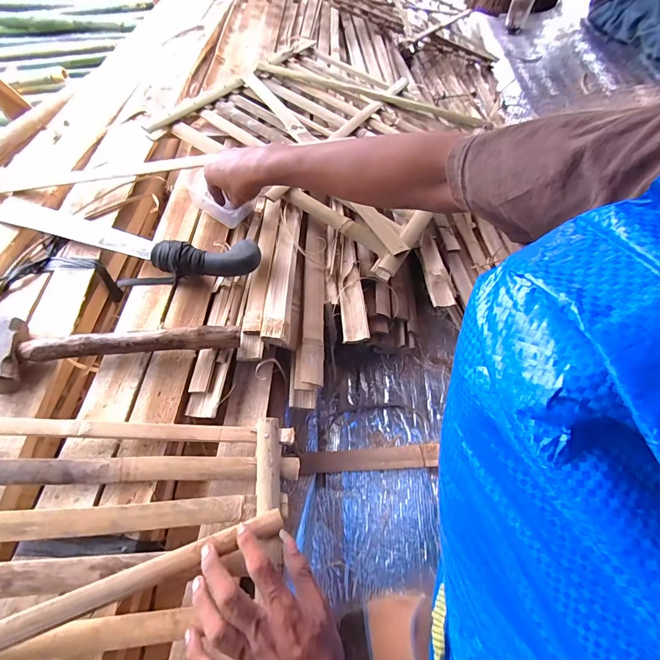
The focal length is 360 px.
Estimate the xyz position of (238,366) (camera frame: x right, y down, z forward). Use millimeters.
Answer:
(-123, 47, 468)

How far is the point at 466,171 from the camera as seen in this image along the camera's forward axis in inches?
12.29

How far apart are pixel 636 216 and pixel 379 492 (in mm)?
450

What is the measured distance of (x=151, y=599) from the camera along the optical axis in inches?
13.12

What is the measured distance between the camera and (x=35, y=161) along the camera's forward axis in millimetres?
556

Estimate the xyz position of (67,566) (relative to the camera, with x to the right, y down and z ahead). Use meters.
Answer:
(-0.228, 0.203, 0.309)

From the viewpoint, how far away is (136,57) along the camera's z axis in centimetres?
74.5

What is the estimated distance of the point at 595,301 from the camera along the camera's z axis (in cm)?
14.5

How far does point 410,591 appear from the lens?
0.463 meters

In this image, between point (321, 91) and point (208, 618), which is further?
point (321, 91)

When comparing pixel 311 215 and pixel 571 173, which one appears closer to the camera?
pixel 571 173

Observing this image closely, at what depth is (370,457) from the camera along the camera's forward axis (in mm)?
523

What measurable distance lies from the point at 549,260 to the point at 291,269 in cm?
38.1

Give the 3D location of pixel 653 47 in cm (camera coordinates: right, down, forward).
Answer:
(89.5, -79.1, 100.2)

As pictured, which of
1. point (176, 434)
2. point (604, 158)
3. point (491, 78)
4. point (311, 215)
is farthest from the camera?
point (491, 78)

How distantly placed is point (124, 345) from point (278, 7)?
0.990 meters

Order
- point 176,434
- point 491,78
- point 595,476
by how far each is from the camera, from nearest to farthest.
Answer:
1. point 595,476
2. point 176,434
3. point 491,78

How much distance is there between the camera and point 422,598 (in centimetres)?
45.2

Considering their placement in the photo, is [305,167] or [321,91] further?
[321,91]

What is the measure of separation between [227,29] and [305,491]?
111.1 centimetres

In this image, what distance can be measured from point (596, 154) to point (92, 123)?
778 mm

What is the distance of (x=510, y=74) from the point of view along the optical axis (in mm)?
1005

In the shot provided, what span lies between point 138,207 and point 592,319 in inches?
24.35
